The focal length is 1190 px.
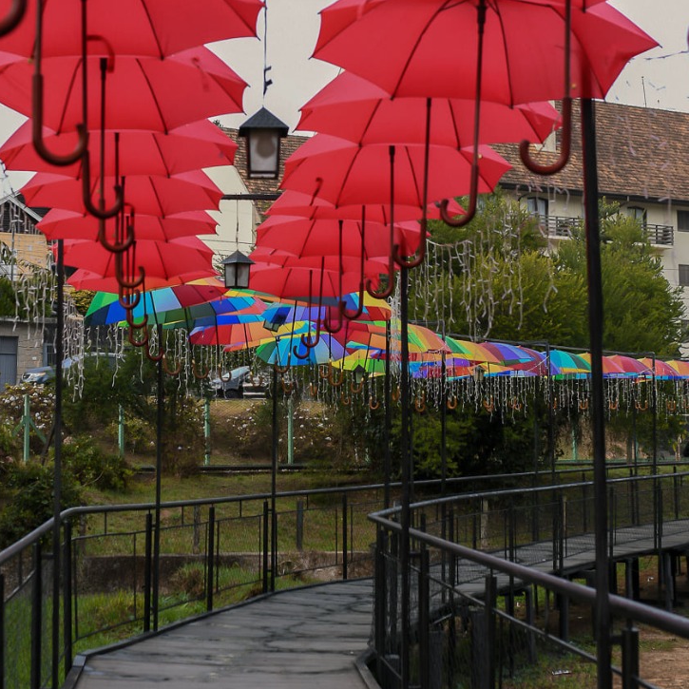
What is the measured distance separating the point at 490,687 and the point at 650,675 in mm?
8748

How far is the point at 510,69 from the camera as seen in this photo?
598cm

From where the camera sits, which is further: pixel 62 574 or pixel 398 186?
pixel 398 186

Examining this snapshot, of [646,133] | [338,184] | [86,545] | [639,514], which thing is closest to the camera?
[338,184]

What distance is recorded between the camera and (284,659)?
8362 mm

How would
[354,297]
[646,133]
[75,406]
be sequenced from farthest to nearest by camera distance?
[646,133], [75,406], [354,297]

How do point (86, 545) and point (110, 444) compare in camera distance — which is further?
point (110, 444)

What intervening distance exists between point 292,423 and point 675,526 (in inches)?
532

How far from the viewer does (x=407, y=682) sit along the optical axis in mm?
6427

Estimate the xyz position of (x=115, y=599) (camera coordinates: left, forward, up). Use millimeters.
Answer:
(2165, 11299, -2403)

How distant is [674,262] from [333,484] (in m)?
29.6

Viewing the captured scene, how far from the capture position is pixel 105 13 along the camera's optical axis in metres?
5.59

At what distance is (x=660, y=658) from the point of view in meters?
14.4

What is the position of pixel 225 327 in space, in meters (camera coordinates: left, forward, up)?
(1.69, 16.93, 0.24)

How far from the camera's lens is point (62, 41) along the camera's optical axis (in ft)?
18.9

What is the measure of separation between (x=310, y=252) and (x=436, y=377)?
10273 millimetres

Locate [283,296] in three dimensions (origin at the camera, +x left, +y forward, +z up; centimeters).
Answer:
(70, 1363, 56)

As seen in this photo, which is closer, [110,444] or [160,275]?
[160,275]

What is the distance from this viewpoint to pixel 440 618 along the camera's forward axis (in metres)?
7.32

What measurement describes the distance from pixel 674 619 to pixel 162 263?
8.72 meters

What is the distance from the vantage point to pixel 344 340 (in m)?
13.8

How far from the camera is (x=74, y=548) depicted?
305 inches

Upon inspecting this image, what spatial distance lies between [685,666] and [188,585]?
569 centimetres
